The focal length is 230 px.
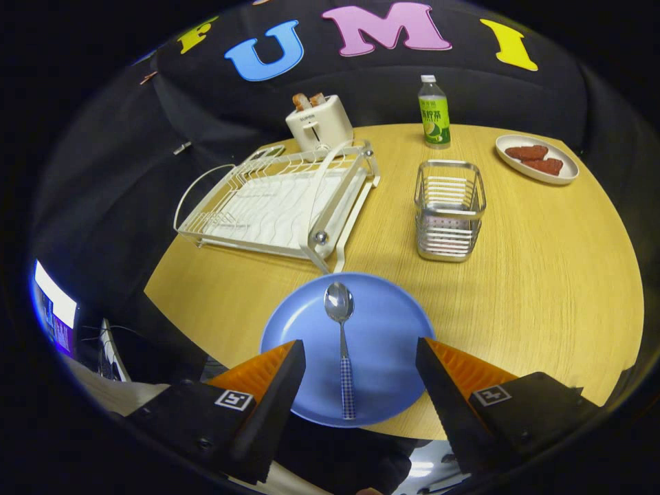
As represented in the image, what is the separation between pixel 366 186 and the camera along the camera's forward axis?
0.37 meters

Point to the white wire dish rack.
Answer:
[273, 203]

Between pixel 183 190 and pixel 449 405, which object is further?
pixel 183 190

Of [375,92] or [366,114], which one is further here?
[366,114]

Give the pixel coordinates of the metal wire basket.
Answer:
[449,210]

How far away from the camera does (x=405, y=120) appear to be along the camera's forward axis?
60.8cm

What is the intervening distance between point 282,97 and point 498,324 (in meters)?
0.95

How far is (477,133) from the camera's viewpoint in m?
0.43

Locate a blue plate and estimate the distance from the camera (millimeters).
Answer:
(384, 330), 221 millimeters

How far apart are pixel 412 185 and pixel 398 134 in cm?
28.0

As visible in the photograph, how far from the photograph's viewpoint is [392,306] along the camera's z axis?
23.3 centimetres

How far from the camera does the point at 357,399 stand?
179mm

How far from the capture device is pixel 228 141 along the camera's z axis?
0.89 metres

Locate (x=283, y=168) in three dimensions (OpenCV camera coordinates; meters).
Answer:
(-0.137, -0.256, 0.593)

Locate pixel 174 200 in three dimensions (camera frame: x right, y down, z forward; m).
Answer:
(-0.748, -0.260, 0.864)

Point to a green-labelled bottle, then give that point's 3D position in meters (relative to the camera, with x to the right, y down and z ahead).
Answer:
[434, 113], at (0.200, -0.322, 0.348)

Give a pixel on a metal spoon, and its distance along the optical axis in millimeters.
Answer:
[341,330], 240 millimeters

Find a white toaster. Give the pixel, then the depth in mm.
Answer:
(318, 124), 438 mm

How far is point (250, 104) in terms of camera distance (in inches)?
27.30

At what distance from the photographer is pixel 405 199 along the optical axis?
0.35m

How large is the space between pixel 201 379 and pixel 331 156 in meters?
1.58

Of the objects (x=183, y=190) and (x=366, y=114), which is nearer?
(x=366, y=114)

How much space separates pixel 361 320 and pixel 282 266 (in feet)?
0.55
